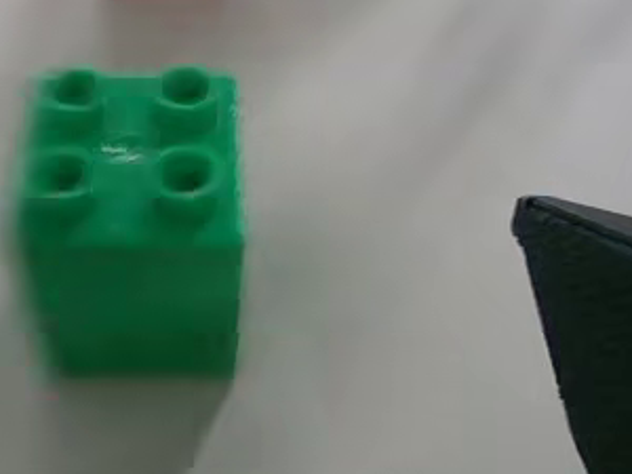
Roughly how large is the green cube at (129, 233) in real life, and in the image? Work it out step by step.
Physical size ≈ 4.8 cm
Edges: (129, 74), (129, 376)
Apparent size = 376 − 74 = 302 px
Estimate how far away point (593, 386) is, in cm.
8.4
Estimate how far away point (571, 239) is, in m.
0.09
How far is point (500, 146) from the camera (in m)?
0.17
